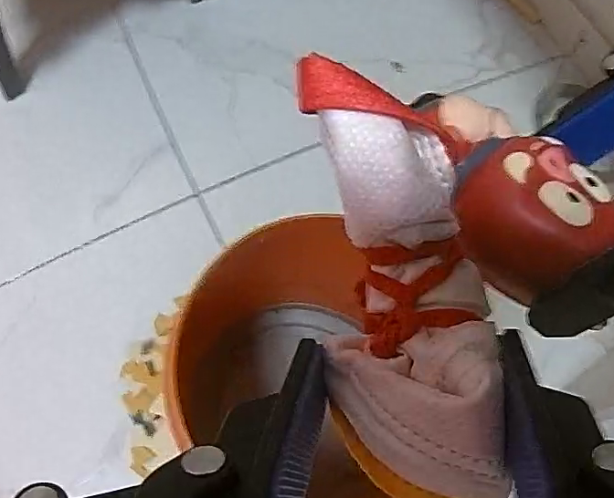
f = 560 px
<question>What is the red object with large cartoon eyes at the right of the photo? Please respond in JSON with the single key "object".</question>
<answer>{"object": "toy figure"}</answer>
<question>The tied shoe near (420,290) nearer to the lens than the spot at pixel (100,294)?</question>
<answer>yes</answer>
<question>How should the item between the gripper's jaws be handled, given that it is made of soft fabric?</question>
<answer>Grip it gently but securely.</answer>
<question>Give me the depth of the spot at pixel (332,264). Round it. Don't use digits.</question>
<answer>forty-four centimetres</answer>
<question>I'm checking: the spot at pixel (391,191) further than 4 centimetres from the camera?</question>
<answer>yes</answer>
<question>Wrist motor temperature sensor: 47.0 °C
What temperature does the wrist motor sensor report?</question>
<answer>47.0 °C</answer>
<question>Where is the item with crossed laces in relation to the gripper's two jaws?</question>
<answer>It is held between the two jaws.</answer>
